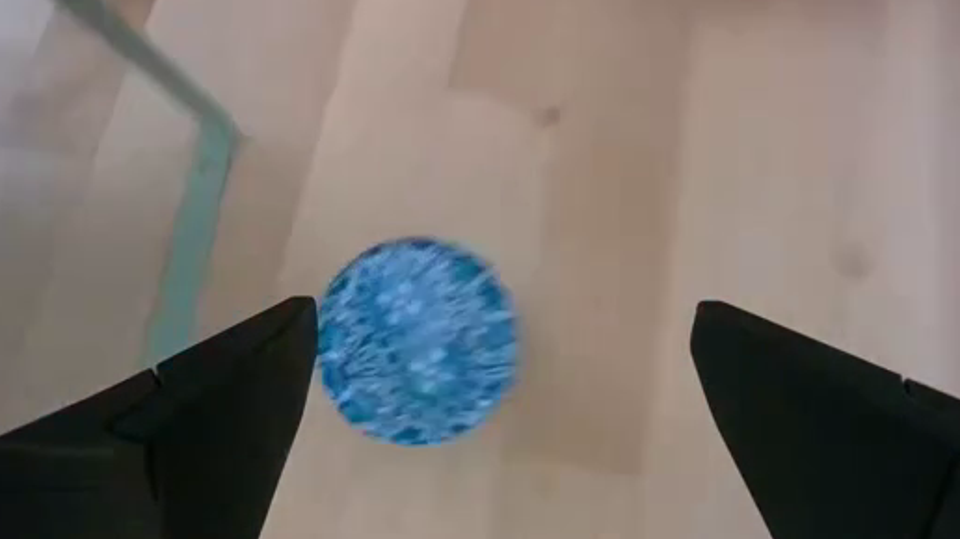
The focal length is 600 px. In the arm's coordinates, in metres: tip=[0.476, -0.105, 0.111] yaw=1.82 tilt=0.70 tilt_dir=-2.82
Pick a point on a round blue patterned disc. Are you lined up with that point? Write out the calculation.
Round blue patterned disc: pixel (412, 341)
Spot straight below the gripper: (496, 369)
Offset right in the picture ≈ -0.025 m
Offset up in the picture ≈ 0.007 m
Picture right, in the arm's axes = (cos(yaw), sin(yaw)) = (cos(1.82), sin(1.82)) = (-0.247, 0.969)
Picture up, in the arm's axes = (-sin(yaw), cos(yaw)) = (-0.969, -0.247)
Move = offset right · picture right + offset up · picture up = -0.025 · (-0.247, 0.969) + 0.007 · (-0.969, -0.247) = (-0.001, -0.026) m
New position = tip + move = (0.476, -0.105) + (-0.001, -0.026) = (0.475, -0.131) m
Length of the move = √((-0.001)² + (-0.026)²) = 0.026 m
Lined up (within 0.02 m)? 0.026 ≥ 0.02, so no
